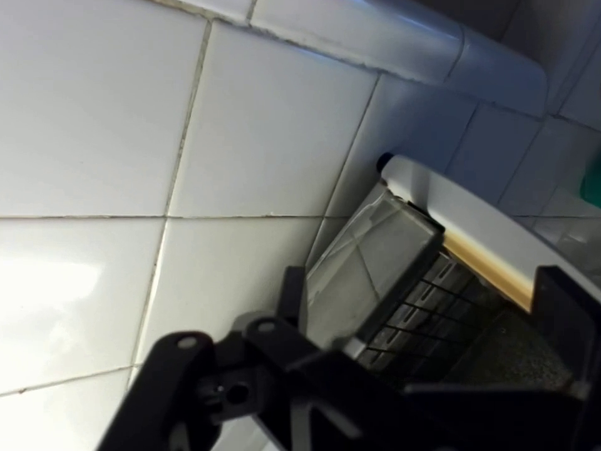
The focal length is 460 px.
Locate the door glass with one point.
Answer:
(336,294)

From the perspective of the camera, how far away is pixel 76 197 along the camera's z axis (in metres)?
0.221

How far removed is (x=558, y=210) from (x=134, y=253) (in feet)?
1.687

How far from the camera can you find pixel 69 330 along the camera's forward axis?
0.846 ft

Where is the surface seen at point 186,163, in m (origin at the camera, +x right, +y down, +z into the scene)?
(-0.058, -0.032, 0.240)

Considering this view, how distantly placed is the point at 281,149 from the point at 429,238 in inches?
3.98

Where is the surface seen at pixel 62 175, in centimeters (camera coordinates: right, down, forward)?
(-10.4, -2.2, 21.2)

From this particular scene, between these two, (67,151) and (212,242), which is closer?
(67,151)

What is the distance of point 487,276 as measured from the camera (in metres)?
0.261

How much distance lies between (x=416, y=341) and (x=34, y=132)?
0.320 m

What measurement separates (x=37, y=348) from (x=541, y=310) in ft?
0.808

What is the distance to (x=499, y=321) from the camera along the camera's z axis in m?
0.442

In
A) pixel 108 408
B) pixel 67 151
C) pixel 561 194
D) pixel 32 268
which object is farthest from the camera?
pixel 561 194

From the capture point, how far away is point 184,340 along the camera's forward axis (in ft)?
0.365

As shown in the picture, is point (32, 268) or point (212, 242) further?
point (212, 242)

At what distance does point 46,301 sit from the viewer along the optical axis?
24.1cm

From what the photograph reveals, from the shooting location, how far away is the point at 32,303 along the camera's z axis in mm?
238

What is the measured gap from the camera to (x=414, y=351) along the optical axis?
1.324 ft
